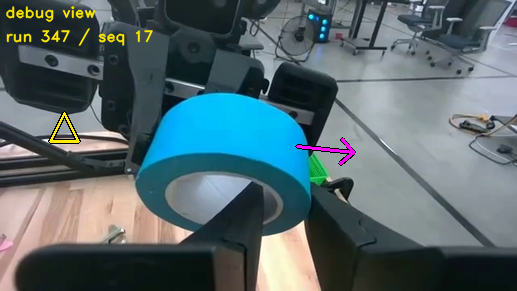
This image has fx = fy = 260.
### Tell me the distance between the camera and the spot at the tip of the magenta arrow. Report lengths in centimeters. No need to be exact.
221 cm

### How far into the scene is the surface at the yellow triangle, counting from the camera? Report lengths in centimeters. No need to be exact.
210 cm

